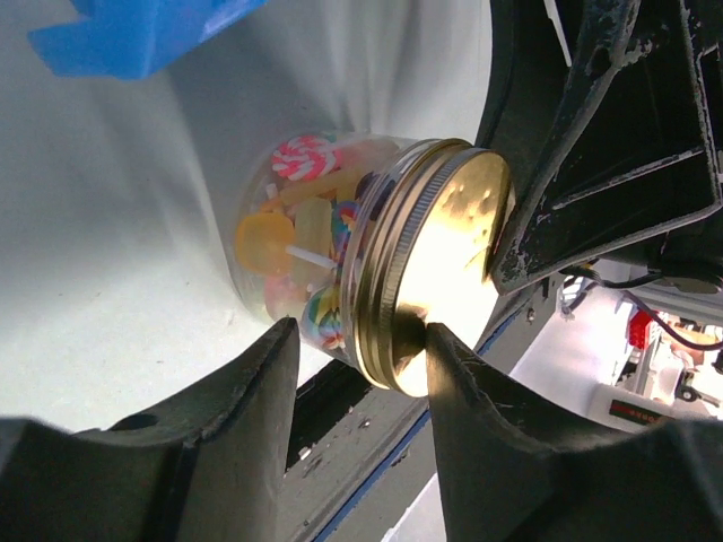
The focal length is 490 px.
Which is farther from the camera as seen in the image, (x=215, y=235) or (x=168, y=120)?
(x=215, y=235)

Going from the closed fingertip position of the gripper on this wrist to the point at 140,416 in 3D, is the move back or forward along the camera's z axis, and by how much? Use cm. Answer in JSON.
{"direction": "back", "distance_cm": 7.1}

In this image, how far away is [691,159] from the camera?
0.157m

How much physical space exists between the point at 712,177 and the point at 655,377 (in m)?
1.324

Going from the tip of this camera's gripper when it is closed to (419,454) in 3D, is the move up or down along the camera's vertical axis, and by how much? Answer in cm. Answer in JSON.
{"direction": "down", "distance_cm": 10.0}

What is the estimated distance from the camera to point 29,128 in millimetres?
112

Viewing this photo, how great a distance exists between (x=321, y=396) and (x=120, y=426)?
0.166 m

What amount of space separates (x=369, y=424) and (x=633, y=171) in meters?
0.175

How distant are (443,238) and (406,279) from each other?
0.017 m

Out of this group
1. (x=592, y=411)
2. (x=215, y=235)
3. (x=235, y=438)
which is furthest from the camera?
(x=592, y=411)

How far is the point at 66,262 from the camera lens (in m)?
0.125

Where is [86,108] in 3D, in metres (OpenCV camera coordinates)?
(-0.068, -0.040, 0.120)

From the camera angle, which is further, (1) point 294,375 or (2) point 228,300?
(2) point 228,300

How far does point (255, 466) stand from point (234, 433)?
0.018 m

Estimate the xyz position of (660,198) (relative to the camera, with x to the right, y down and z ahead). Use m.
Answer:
(0.105, -0.026, 0.168)

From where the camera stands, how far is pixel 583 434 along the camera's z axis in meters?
0.064

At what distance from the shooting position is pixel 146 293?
0.474 feet

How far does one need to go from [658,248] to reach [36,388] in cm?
45.2

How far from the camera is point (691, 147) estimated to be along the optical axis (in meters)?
0.155

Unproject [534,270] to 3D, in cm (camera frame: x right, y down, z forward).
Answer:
(6.3, 0.0, 17.5)

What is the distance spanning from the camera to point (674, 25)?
0.138m

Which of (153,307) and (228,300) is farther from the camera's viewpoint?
(228,300)

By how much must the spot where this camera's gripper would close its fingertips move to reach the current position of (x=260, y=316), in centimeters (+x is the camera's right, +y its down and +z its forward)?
(-3.6, -0.2, 2.6)

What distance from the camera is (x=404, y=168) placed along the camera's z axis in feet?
0.439

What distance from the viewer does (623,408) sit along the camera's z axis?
0.734 meters

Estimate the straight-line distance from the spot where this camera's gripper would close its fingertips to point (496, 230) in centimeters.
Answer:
5.8

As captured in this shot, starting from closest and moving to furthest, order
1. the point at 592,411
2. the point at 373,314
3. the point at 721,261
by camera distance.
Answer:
the point at 373,314
the point at 721,261
the point at 592,411
